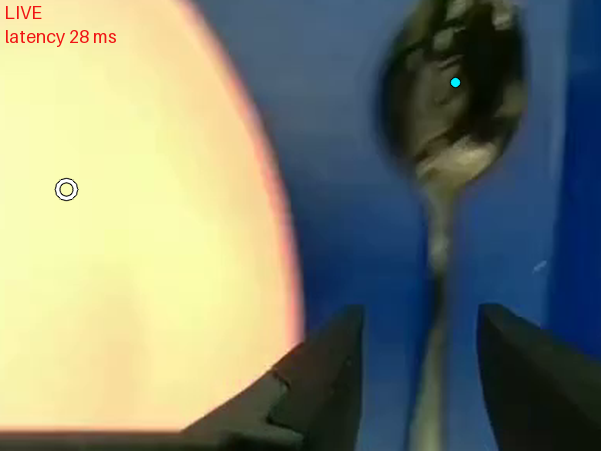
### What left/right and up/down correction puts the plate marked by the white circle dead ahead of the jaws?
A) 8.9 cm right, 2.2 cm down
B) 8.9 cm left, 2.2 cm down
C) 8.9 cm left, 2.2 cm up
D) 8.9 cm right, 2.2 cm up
C)

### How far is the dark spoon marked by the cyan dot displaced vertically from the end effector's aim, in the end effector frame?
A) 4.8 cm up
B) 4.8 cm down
A)

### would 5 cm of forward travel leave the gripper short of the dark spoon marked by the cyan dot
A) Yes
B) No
B)

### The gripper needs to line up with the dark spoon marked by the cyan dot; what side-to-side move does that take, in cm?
0.8 cm right

